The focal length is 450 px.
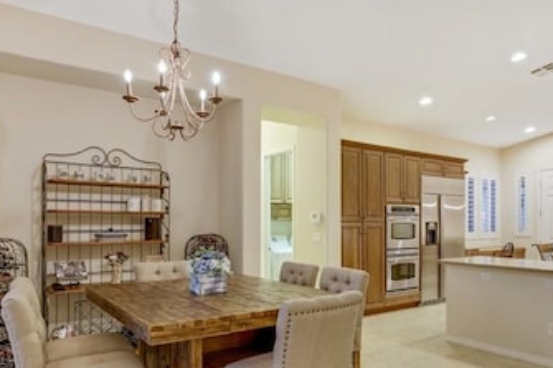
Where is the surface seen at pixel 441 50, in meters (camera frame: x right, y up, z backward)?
(1.81, 1.44, -4.82)

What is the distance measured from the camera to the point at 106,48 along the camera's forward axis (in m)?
4.16

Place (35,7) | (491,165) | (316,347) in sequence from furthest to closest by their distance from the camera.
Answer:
(491,165) > (35,7) > (316,347)

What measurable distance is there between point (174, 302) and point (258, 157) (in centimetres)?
258

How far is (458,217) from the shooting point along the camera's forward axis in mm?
6971

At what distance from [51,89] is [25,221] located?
124cm

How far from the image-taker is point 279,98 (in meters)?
5.14

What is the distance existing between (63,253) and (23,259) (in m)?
0.37

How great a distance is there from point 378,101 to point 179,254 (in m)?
3.36

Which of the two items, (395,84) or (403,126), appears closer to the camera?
(395,84)

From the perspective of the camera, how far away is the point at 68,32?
13.2 feet

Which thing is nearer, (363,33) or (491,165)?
(363,33)

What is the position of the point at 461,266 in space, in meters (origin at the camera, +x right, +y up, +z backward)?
(1.99, -0.88, -4.57)

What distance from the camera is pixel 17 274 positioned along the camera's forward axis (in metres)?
3.95

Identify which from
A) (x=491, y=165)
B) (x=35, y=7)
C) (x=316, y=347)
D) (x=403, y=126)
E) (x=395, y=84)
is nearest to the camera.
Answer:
(x=316, y=347)

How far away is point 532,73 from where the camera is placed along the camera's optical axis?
5.53 meters

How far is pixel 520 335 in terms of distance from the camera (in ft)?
12.9

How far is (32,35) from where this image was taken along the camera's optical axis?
152 inches

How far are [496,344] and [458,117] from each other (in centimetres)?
399

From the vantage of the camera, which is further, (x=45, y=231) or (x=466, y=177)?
(x=466, y=177)

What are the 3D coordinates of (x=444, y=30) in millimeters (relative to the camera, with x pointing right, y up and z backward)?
(1689, 1510, -4420)

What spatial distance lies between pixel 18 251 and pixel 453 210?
5790 mm

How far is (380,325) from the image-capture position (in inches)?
208
